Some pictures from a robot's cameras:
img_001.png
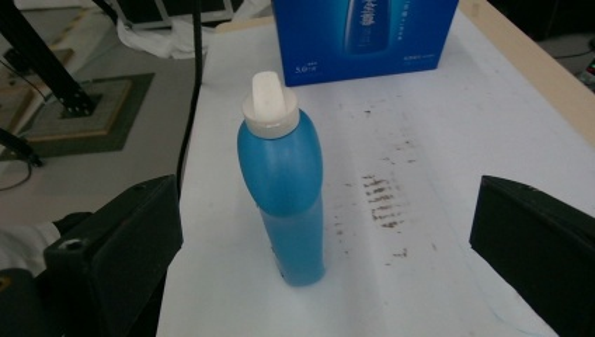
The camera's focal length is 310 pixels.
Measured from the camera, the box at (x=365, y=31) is 0.426 m away.
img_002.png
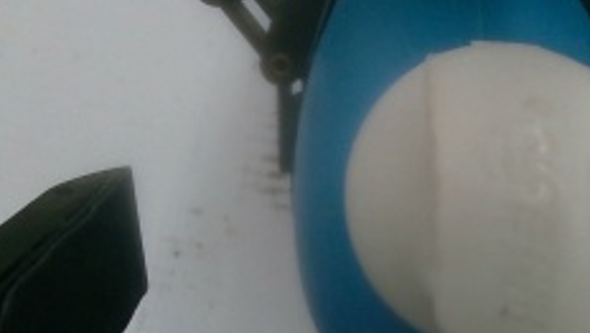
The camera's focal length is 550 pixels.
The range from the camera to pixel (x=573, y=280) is 0.041 m.
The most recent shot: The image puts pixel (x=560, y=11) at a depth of 0.079 m.
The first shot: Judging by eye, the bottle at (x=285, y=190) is 0.179 m from the camera.
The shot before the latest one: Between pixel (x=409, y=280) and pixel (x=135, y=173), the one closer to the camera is pixel (x=409, y=280).
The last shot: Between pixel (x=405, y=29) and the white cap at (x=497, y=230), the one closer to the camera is the white cap at (x=497, y=230).
